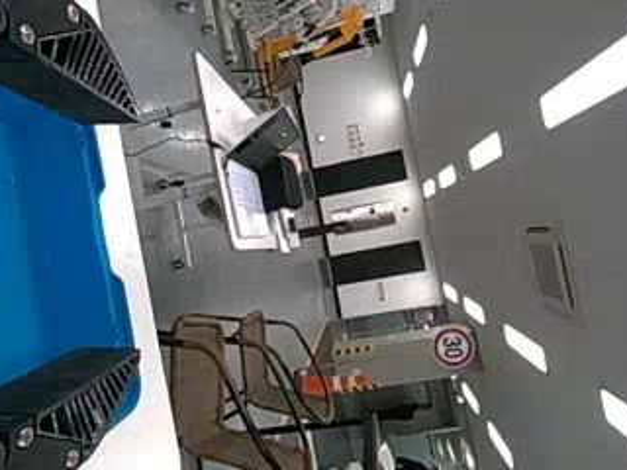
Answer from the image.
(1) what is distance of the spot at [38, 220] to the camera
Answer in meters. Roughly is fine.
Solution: 0.4 m
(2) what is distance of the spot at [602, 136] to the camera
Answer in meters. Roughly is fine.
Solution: 2.9 m
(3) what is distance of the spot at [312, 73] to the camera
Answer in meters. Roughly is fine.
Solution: 8.6 m
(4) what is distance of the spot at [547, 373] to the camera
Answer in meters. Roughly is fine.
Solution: 4.7 m
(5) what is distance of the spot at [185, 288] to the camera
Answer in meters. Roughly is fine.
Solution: 2.5 m
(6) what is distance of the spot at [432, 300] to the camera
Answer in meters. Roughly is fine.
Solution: 9.4 m
